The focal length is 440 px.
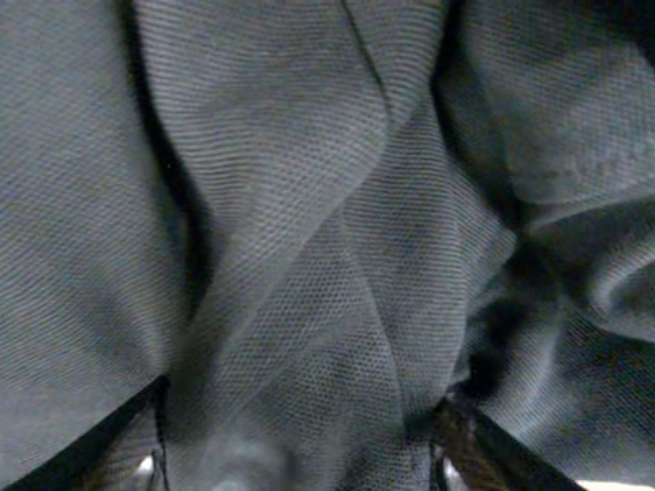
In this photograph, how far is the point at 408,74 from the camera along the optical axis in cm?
7.0

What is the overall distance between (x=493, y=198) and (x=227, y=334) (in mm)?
56

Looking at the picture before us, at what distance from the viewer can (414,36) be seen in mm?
69

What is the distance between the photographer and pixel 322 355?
0.08 m

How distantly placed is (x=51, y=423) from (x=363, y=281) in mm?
82

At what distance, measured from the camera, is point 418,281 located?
0.08 m

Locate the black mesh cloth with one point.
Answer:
(302, 205)

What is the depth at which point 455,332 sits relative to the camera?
0.274 ft

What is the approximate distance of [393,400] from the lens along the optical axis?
0.08 meters

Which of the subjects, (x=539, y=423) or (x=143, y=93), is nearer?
(x=143, y=93)

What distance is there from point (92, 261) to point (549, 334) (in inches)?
3.75

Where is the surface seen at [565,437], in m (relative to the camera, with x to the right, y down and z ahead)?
(0.054, 0.044, 0.103)

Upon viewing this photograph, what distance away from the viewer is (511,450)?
0.07m

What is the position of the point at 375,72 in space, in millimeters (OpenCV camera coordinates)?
(7, -27, 69)

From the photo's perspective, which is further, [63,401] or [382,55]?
[63,401]

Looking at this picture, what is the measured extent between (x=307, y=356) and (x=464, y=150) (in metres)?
0.05

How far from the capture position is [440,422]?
8.5 centimetres
